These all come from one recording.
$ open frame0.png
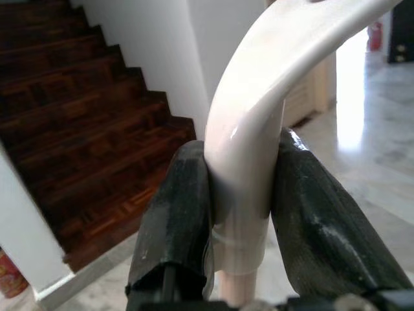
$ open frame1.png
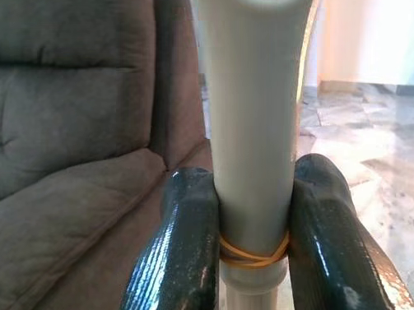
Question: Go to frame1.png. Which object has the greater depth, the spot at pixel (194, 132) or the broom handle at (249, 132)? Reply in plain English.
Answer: the spot at pixel (194, 132)

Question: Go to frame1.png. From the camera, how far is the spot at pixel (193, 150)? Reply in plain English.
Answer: The spot at pixel (193, 150) sits about 865 millimeters away.

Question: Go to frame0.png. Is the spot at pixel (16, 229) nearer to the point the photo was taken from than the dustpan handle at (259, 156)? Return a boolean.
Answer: false

